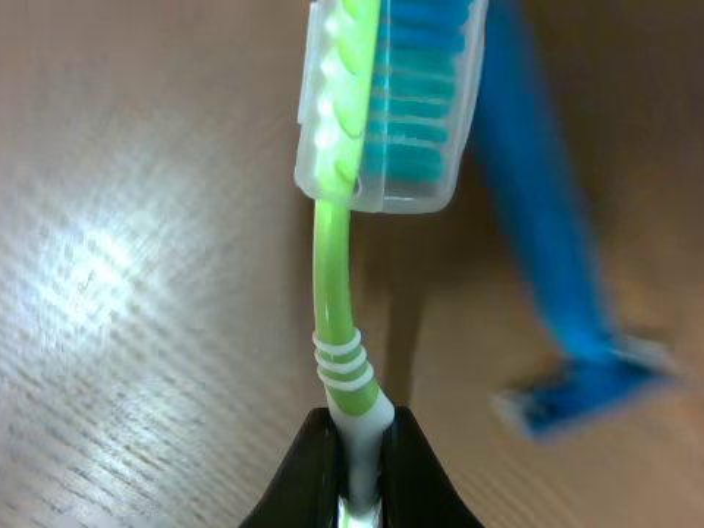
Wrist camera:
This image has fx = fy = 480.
Query: What distance separates the blue razor located at (x=544, y=235) from the camera?
Result: 12.5 cm.
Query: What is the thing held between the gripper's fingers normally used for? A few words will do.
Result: Brushing teeth
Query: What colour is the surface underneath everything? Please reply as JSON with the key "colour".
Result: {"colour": "brown"}
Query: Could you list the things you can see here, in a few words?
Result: Toothbrush with clear cover, blue razor, black gripper fingers, brown surface
Query: I need to know which is nearer the camera, the spot at pixel (x=534, y=72) or the spot at pixel (x=666, y=440).
Result: The spot at pixel (x=534, y=72).
Query: Tell me the distance from the viewpoint to the spot at pixel (x=396, y=461).
Result: 7.1 cm.
